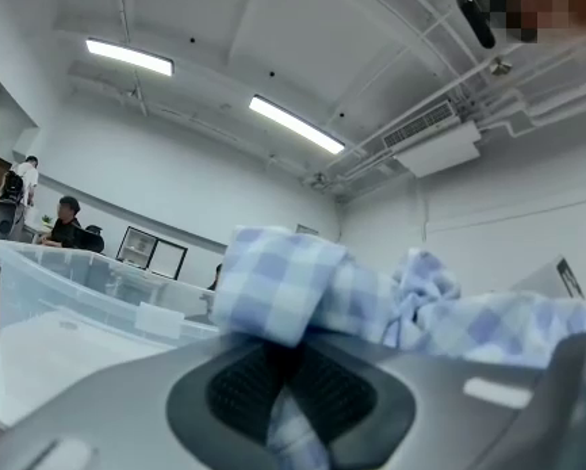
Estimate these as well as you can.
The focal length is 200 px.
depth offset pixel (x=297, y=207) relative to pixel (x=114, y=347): 3.40m
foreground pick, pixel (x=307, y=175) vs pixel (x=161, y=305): pixel (x=161, y=305)
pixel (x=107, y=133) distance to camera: 2.28m
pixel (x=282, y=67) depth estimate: 1.93m
